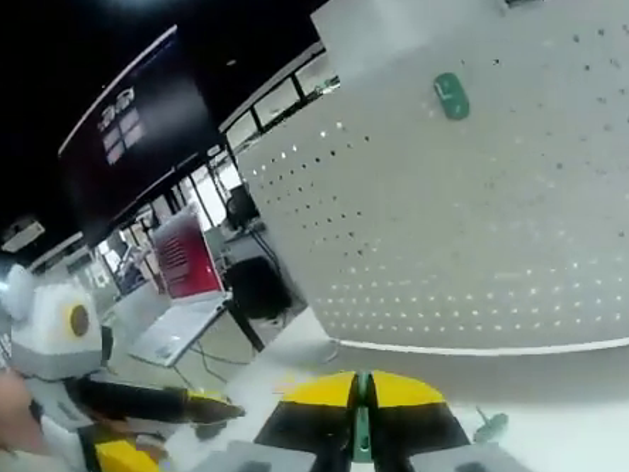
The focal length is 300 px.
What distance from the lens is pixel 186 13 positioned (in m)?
1.838

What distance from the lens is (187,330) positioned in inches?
26.13

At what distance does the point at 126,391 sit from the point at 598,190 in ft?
1.379

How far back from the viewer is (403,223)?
32.6 centimetres

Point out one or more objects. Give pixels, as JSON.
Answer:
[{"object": "thin green hook", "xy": [361, 430]}]

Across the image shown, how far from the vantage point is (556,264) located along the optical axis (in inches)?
8.88

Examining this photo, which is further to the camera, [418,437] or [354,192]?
[354,192]

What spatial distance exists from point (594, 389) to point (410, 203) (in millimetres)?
303

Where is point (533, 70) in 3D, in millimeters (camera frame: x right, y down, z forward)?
(172, -138, 167)

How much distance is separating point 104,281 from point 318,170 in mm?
5572

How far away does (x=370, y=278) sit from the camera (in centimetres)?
39.9

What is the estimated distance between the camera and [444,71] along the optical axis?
0.219 m

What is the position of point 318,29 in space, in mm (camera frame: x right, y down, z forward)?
(-42, -2130, 2571)

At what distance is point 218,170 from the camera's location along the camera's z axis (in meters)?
5.708

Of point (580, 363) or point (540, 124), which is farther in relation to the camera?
point (580, 363)

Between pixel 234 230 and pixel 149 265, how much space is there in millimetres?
2213

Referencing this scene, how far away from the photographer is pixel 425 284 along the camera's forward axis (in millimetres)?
344

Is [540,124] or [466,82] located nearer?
[540,124]
